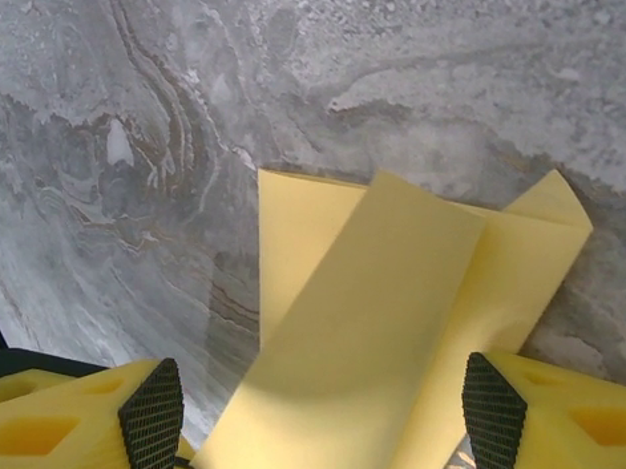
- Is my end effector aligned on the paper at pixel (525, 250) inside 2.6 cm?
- no
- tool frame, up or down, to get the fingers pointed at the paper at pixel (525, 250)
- up
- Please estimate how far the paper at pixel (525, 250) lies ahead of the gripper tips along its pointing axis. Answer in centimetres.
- about 0.7 cm
